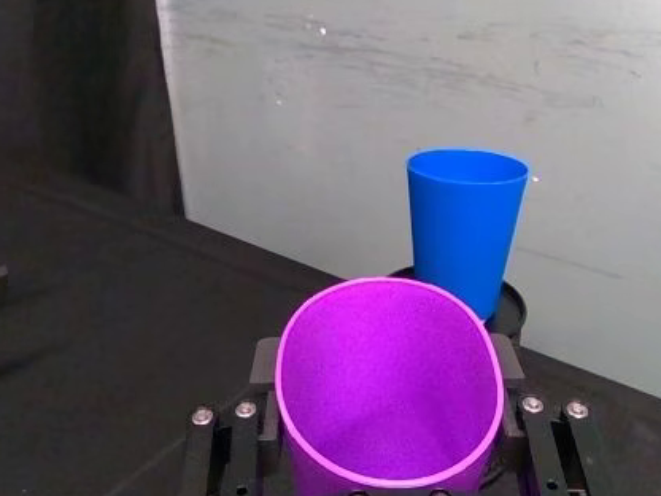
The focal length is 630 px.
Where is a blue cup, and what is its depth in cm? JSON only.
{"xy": [467, 191], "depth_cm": 30.2}
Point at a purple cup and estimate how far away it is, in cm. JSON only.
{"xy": [390, 390], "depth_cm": 17.4}
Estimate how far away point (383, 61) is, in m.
0.819
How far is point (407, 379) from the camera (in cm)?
17.1
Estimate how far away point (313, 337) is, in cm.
16.3
